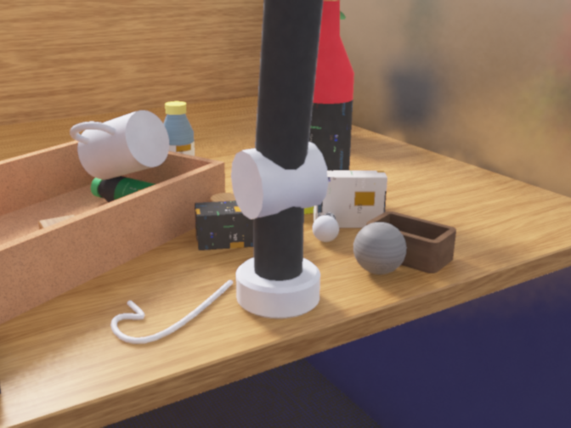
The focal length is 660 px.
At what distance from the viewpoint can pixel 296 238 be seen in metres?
0.655

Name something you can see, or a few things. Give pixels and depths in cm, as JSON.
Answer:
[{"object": "box", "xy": [353, 197], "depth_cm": 87.1}, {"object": "bulb", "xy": [325, 228], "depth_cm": 82.4}, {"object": "ball", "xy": [379, 248], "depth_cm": 72.5}, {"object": "mug", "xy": [121, 144], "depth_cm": 85.4}]

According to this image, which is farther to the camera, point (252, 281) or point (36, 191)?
point (36, 191)

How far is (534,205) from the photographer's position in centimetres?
97.7

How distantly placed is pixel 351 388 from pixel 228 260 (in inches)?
37.44

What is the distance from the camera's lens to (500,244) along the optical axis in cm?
84.1

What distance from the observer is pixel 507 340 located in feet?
3.833

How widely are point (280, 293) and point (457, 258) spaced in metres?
0.263

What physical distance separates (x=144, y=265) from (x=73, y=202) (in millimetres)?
248

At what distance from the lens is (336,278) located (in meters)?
0.749

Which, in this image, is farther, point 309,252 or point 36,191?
point 36,191

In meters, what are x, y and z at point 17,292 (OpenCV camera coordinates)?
(-0.269, 0.079, 0.655)

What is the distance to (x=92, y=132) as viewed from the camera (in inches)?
35.45

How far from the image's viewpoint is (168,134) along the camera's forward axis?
37.46 inches

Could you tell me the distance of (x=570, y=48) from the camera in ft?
3.157

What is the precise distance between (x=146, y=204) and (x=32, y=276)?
17.1 centimetres

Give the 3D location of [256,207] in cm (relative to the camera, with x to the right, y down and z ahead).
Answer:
(-2.8, -0.6, 62.4)
